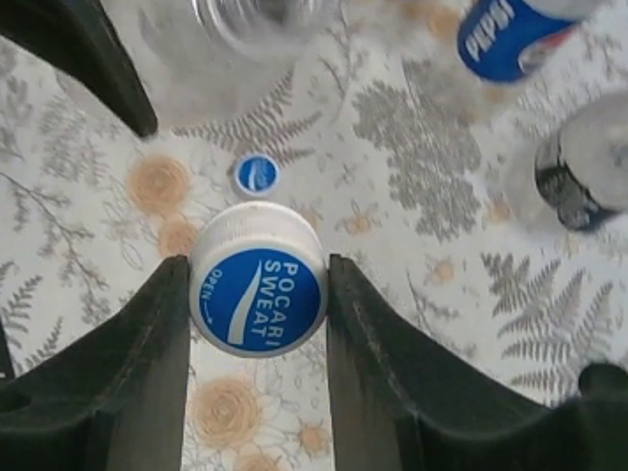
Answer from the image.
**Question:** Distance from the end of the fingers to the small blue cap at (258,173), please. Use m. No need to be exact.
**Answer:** The small blue cap at (258,173) is 0.29m away.

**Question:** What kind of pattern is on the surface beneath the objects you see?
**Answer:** It has a print of grey ferns and leaves with orange-tan flowers on a pale background.

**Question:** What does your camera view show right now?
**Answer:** Two dark gripper fingers are around a white cap with a blue label, above a pale surface with a plant print, with a blue can and other containers nearby.

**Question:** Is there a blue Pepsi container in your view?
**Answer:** Yes, at the top right.

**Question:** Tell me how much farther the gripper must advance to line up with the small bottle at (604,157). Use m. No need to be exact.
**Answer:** 0.16m in the pointing direction.

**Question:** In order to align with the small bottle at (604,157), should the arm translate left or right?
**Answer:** Right, judging by the image.

